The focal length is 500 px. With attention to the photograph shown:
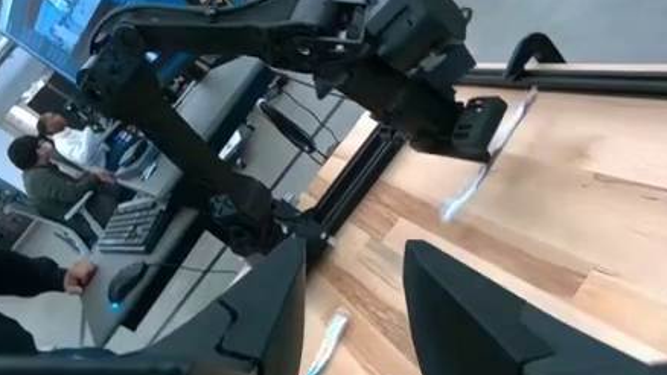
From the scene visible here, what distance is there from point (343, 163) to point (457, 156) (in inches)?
14.19

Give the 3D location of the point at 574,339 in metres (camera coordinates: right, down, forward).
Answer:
(0.031, 0.019, 0.065)

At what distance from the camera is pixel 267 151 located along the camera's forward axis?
3555 millimetres

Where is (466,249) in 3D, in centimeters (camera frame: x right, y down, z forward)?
(14.8, 6.8, 56.2)

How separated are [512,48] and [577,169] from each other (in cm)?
190.5

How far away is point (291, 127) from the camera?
1.666 metres

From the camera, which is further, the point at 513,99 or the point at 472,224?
the point at 513,99

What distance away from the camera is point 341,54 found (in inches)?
17.88

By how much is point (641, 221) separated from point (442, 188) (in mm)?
247

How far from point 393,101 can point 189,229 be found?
0.735 meters

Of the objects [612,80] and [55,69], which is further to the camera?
[55,69]

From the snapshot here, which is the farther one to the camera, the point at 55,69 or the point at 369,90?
the point at 55,69

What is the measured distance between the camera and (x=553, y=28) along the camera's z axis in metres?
2.107

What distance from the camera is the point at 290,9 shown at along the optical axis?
18.22 inches

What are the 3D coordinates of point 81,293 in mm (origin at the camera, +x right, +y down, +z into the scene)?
(-656, 275, 1260)

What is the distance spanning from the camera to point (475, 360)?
72mm

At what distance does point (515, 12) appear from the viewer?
7.836 ft

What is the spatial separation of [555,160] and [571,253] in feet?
0.397

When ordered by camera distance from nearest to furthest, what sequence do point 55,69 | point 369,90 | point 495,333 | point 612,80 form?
point 495,333 → point 369,90 → point 612,80 → point 55,69

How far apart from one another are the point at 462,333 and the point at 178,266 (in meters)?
1.094

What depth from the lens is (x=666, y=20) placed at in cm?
170.5

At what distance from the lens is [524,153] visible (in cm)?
58.8

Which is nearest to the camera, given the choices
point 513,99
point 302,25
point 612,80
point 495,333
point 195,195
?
point 495,333
